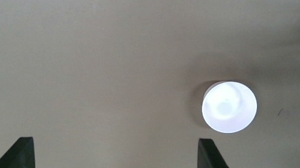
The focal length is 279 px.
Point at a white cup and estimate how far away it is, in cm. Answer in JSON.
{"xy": [229, 106], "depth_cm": 64.9}
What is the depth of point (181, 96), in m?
0.648
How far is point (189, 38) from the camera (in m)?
0.621
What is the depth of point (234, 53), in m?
0.624
